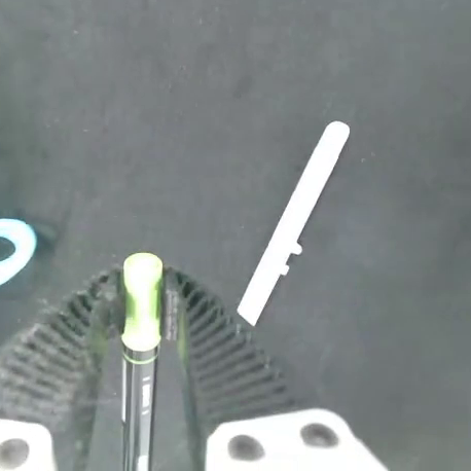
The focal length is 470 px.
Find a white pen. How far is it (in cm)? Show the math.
Location: (295, 221)
Edge pixels: (248, 322), (344, 124)
Size in the image = √((344 - 248)² + (322 - 124)²) = 220 px
Physical size ≈ 11.9 cm
Distance = focal length × physical size / size in the image = 470 × 11.9 / 220 = 25.4 cm
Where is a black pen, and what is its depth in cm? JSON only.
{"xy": [142, 323], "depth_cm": 14.4}
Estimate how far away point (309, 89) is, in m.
0.241
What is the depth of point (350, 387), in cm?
27.1
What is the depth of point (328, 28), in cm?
23.5
